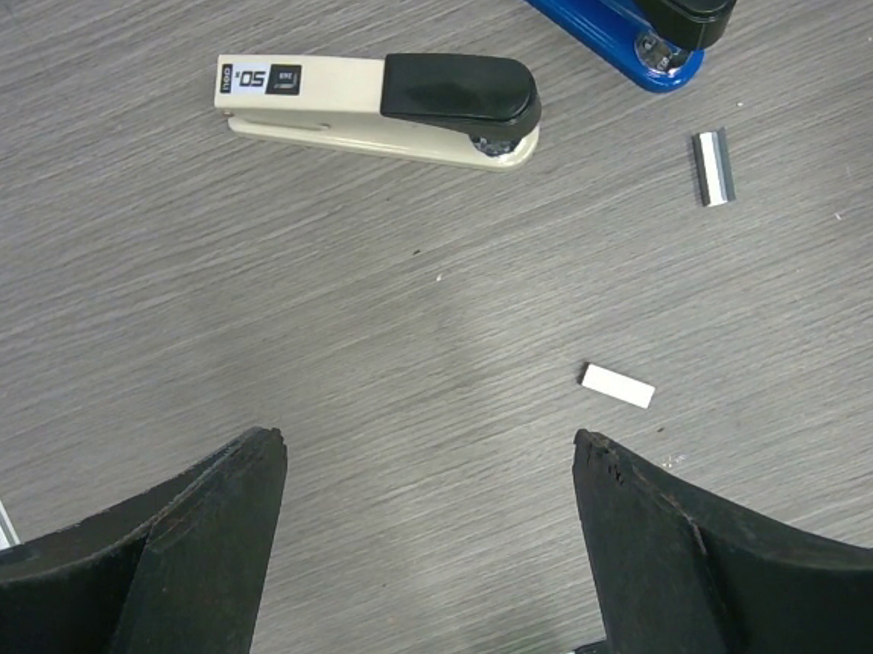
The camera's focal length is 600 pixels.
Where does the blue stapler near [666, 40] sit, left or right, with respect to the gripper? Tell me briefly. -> Right, I think.
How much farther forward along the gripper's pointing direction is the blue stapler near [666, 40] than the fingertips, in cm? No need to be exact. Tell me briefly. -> Something like 19 centimeters.
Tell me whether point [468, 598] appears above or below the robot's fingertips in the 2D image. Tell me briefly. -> In the 2D image, point [468, 598] is below the robot's fingertips.
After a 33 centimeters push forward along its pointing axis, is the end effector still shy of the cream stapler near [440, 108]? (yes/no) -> No
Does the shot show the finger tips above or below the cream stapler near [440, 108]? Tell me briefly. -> In the shot, the finger tips are below the cream stapler near [440, 108].
